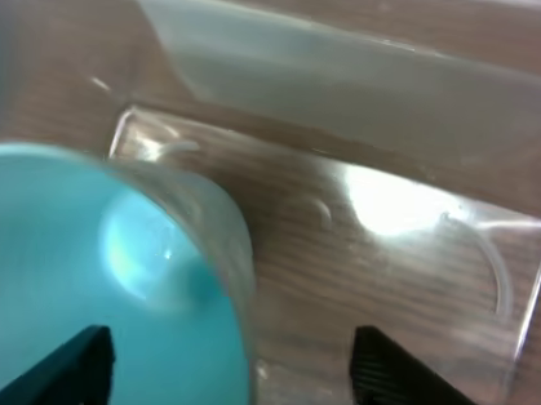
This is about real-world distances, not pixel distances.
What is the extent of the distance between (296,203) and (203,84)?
0.058 meters

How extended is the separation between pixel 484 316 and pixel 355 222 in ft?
0.173

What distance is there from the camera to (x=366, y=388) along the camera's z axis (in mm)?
86

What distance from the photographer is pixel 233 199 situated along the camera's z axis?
157 mm

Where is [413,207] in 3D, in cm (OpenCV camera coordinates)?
(5.0, 0.2, 15.3)

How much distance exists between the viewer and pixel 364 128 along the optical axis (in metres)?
0.156

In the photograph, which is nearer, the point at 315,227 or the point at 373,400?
the point at 373,400

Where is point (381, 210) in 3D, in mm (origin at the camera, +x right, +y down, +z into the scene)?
(39, 3, 154)

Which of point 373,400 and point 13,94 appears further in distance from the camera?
point 13,94

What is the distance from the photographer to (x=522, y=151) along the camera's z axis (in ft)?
0.498

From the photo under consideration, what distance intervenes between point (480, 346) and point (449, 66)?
0.097 metres

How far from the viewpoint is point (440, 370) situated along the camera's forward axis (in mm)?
151

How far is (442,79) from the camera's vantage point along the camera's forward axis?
154 mm

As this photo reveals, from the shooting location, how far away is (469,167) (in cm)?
15.2

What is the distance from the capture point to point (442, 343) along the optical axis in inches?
5.96

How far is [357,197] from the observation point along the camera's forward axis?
0.154 meters

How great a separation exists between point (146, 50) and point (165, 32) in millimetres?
11

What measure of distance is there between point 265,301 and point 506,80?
0.376 ft

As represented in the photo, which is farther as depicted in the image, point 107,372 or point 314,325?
point 314,325

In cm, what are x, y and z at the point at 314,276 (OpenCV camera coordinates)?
(1.5, 2.7, 15.5)

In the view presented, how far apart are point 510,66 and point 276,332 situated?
4.89 inches
